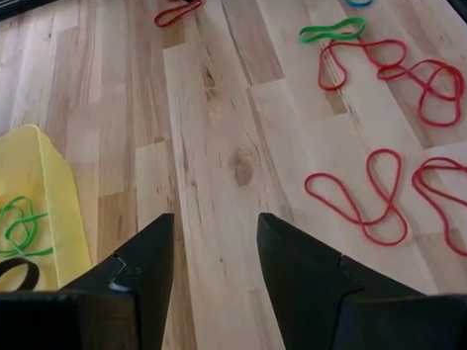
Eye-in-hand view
In this image, the shallow translucent yellow plastic bin @ (16,166) sits on the gripper's left.
Along the gripper's pointing direction, the shallow translucent yellow plastic bin @ (16,166) lies ahead of the fingertips by 0.237 metres.
